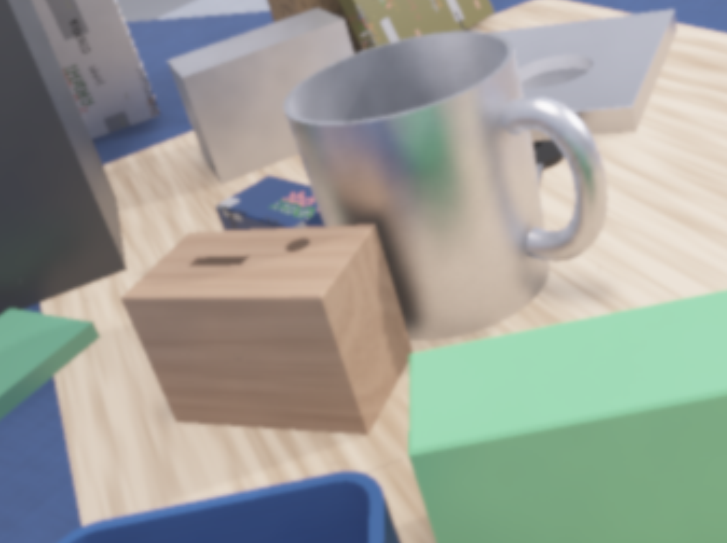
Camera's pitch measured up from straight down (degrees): 61°
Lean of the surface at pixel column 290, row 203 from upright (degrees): 90°
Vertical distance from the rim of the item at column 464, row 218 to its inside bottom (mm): 72 mm
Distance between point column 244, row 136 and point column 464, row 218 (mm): 212 mm
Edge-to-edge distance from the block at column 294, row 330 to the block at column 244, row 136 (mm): 157 mm
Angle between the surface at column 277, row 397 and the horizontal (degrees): 90°
